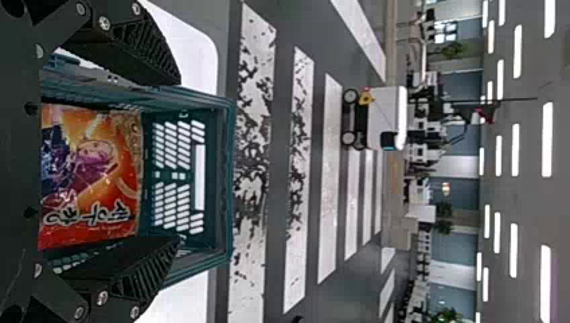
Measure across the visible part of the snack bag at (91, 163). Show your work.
Physical size ≈ 15.3 cm
Opposite edges: (89, 241), (93, 110)
Size in pixels = sqrt((93 - 89)^2 + (241 - 110)^2) = 131 px
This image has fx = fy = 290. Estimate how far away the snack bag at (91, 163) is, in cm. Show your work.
Depth = focal length * physical size / size in pixels = 290 * 15.3 / 131 = 33.9 cm
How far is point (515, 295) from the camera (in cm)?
642.2
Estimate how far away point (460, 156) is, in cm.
1197.9
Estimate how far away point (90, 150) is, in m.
0.328
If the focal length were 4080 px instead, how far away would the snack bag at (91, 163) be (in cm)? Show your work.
Depth = focal length * physical size / size in pixels = 4080 * 15.3 / 131 = 476.5 cm
